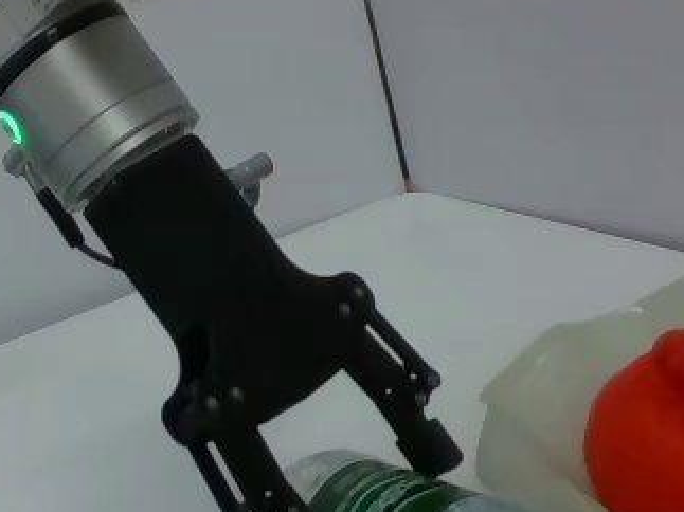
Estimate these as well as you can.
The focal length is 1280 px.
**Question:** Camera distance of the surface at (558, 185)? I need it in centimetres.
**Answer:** 84.2 cm

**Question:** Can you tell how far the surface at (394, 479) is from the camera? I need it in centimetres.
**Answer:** 43.4 cm

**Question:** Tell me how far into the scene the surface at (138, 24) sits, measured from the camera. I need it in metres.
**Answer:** 0.888 m

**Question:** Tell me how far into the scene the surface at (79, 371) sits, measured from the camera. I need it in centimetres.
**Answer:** 79.5 cm

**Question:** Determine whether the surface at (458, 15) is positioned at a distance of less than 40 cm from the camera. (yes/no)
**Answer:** no

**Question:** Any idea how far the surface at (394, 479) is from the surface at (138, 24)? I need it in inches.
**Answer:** 21.1 in

